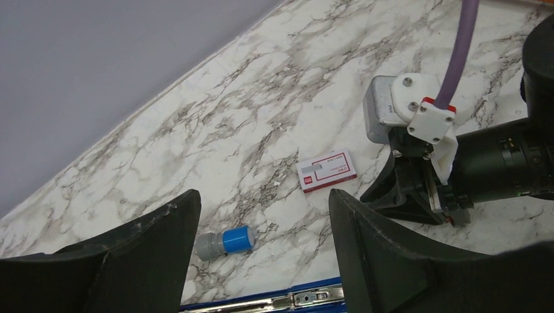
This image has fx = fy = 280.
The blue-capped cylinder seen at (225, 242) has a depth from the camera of 13 inches.
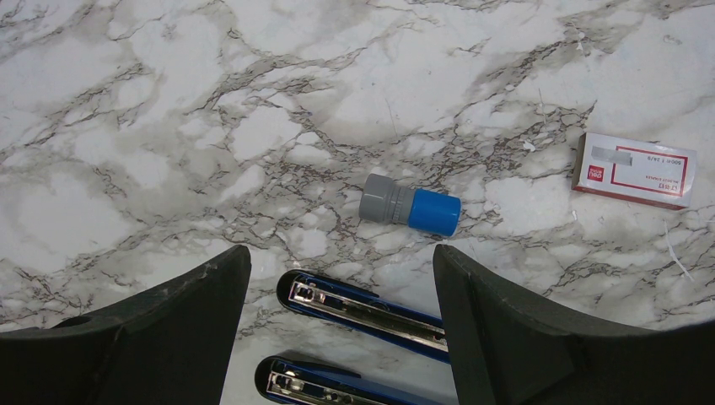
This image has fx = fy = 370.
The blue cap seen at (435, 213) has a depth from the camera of 9 inches.
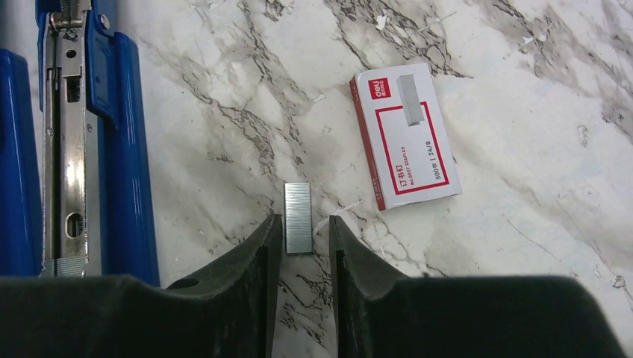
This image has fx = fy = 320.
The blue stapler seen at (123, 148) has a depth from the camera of 6 inches.
